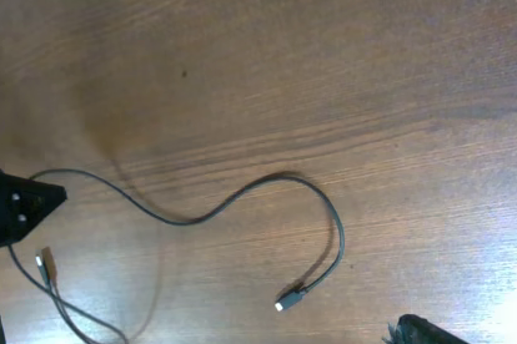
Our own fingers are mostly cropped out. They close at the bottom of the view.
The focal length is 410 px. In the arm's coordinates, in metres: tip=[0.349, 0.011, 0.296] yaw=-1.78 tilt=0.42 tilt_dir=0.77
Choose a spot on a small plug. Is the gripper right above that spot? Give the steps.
Small plug: pixel (289, 298)
Spot straight below the gripper: (318, 161)
Offset right in the image ≈ -0.021 m
Offset up in the image ≈ -0.141 m
Image right, in the arm's axes = (cos(yaw), sin(yaw)) = (cos(-1.78), sin(-1.78)) = (-0.208, -0.978)
Image up, in the arm's axes = (-sin(yaw), cos(yaw)) = (0.978, -0.208)
Move = offset right × image right + offset up × image up = -0.021 × (-0.208, -0.978) + (-0.141) × (0.978, -0.208) = (-0.134, 0.050) m
Target = tip + move = (0.349, 0.011) + (-0.134, 0.050) = (0.215, 0.061) m
Length of the move = √((-0.134)² + 0.050²) = 0.143 m
Lined up (within 0.02 m)? 0.143 ≥ 0.02, so no
